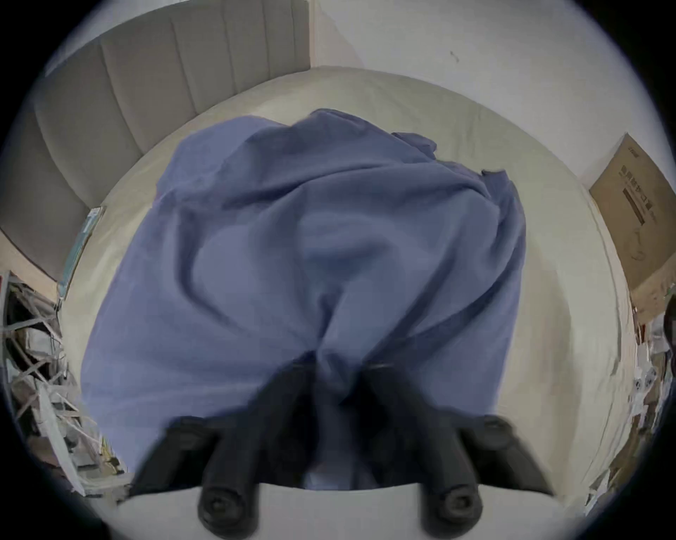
Prompt: Say which is more distant from the camera: the surface at (x=417, y=180) or the surface at (x=246, y=112).
Response: the surface at (x=246, y=112)

Prompt: Depth-wise, which is further back, the surface at (x=189, y=378) or the surface at (x=452, y=183)?
Response: the surface at (x=452, y=183)

Prompt: Looking at this photo, what's the depth of the surface at (x=363, y=154)? (Unit: m)
Response: 0.153m

Prompt: How far does the camera sit from the surface at (x=200, y=378)? (Unit: m)
Response: 0.104m

Prompt: Between the surface at (x=452, y=183) and the surface at (x=417, y=180), what's the distance? (Unit: m)
Response: 0.034m

